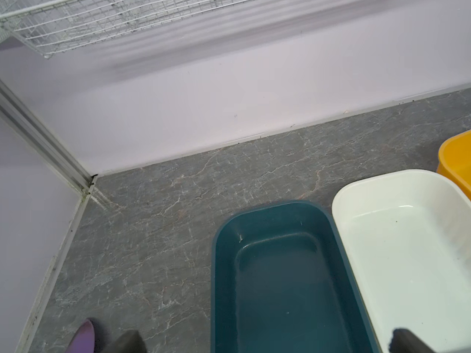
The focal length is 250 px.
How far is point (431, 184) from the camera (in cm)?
34.7
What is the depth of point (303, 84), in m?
0.531
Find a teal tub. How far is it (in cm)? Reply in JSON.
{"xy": [221, 232], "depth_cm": 35.3}
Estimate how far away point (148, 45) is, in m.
0.451
